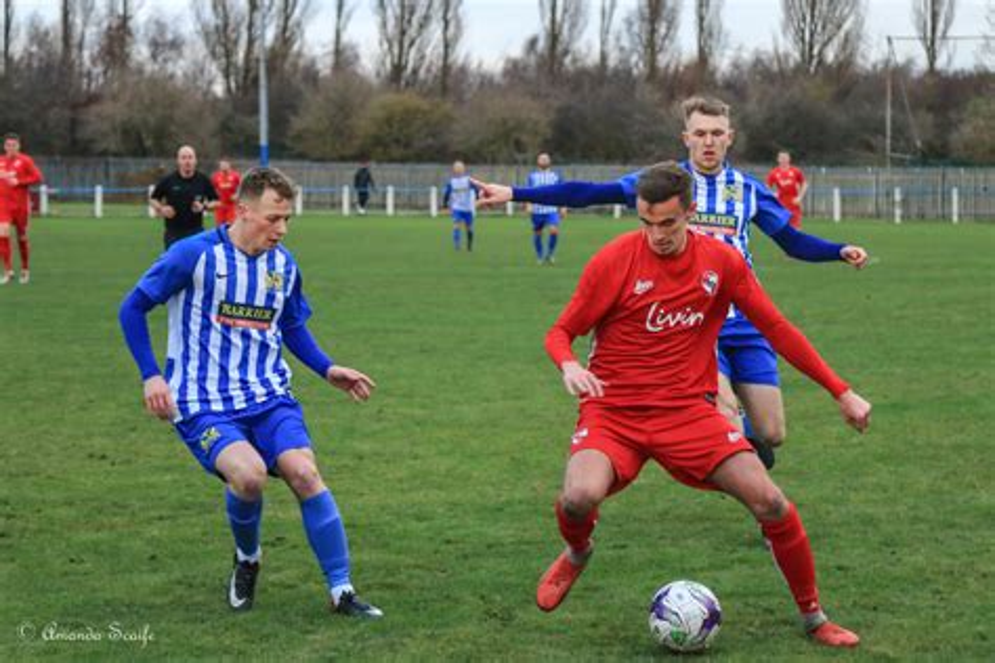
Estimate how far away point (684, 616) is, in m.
5.664
